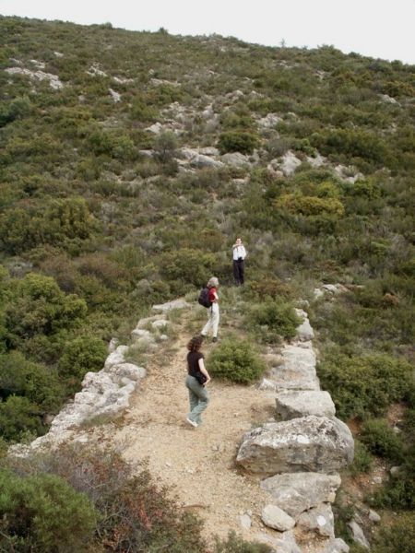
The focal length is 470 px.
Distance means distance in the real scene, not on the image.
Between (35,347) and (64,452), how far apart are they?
536 centimetres

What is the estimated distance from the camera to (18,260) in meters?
14.1

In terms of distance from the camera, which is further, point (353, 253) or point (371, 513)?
point (353, 253)

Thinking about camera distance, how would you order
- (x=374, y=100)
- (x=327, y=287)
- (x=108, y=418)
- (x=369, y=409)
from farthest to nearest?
(x=374, y=100)
(x=327, y=287)
(x=369, y=409)
(x=108, y=418)

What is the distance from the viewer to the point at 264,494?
581 cm

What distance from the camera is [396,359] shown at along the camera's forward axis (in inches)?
385

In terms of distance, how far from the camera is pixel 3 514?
12.7ft

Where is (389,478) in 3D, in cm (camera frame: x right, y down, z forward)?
(299, 333, 768)

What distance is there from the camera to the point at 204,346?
32.1ft

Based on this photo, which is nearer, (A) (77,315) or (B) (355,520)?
(B) (355,520)

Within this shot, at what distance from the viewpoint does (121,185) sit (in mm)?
18547

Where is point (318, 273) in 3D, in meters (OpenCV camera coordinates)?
(3.28, -0.10, 13.78)

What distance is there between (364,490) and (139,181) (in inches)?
589

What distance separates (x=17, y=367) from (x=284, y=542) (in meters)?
6.06

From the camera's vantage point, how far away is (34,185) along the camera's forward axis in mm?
17844

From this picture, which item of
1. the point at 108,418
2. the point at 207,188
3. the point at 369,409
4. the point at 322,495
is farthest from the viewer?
the point at 207,188

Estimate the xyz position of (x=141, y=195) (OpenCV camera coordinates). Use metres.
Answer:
(-2.58, -3.16, 18.31)

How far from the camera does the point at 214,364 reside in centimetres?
866

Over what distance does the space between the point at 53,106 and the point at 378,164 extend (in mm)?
16892

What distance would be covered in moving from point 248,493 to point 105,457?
1824 mm

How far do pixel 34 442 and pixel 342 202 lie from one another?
14.5 meters

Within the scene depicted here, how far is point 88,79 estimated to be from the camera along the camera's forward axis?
27.9m

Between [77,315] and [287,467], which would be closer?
[287,467]
